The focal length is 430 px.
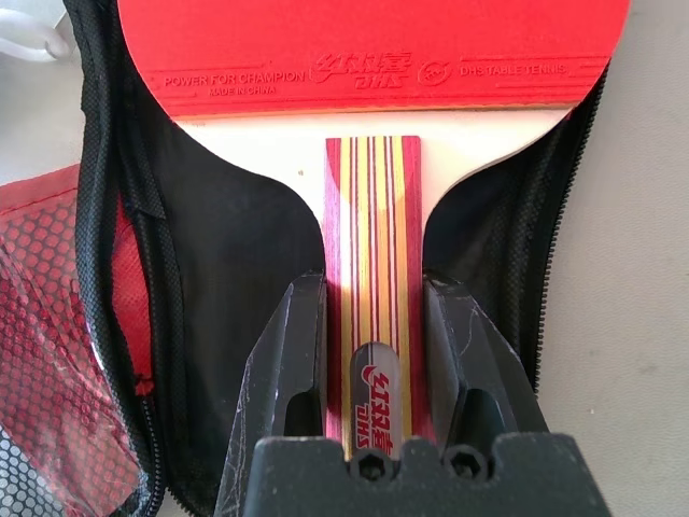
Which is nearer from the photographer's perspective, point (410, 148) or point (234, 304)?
point (410, 148)

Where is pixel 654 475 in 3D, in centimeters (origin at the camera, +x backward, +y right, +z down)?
(-12.0, 9.0, 6.2)

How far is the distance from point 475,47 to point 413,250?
5.1 centimetres

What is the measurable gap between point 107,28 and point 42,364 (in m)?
0.117

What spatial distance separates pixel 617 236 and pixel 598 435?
6.0 cm

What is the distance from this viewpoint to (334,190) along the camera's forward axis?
0.105 meters

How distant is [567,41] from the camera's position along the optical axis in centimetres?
9.9

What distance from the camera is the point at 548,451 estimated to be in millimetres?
59

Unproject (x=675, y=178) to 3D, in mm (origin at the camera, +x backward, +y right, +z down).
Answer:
(-126, 101, -24)

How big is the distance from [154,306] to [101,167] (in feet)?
0.158

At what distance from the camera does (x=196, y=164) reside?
0.496 ft

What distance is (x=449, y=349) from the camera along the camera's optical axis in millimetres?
82

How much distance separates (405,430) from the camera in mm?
100

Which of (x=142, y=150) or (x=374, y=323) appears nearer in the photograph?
(x=374, y=323)

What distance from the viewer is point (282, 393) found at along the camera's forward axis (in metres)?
0.071

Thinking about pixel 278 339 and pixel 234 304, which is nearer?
pixel 278 339

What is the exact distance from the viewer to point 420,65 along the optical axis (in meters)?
0.102

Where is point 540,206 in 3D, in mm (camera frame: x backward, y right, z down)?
(-126, 60, -16)

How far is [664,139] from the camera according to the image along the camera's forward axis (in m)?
0.128

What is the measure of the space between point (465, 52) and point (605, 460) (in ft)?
0.395

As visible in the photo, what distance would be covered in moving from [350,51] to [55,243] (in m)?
0.118
